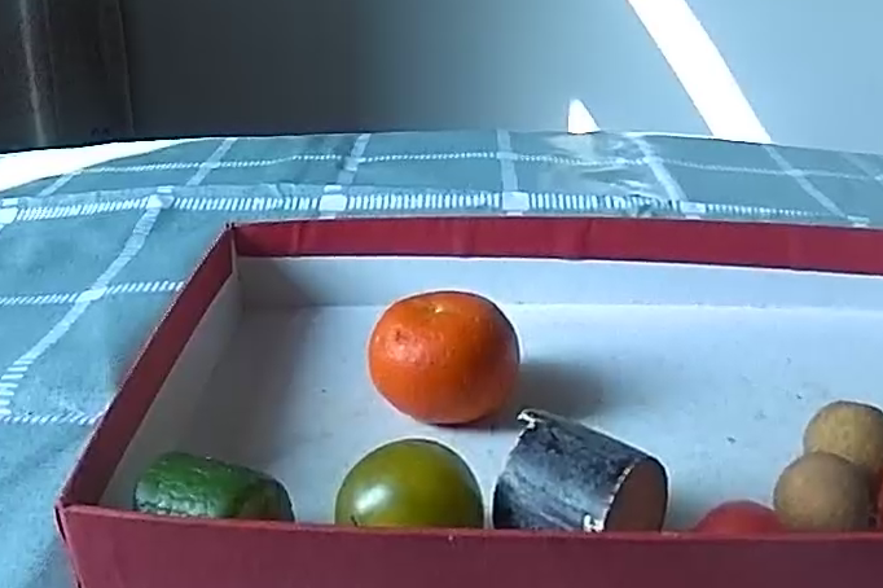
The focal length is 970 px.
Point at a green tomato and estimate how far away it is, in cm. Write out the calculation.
Location: (407, 486)
Opposite edges: (344, 481), (477, 483)
Span in the image = √((477 - 344)² + (483 - 481)²) = 133 px
Physical span ≈ 3.1 cm
Depth = focal length · physical span / span in the image = 970 · 3.1 / 133 = 22.6 cm
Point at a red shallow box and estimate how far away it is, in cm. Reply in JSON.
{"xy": [694, 339], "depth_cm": 33.4}
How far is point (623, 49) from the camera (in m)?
1.05
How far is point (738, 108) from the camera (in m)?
1.04
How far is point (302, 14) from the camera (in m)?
1.16
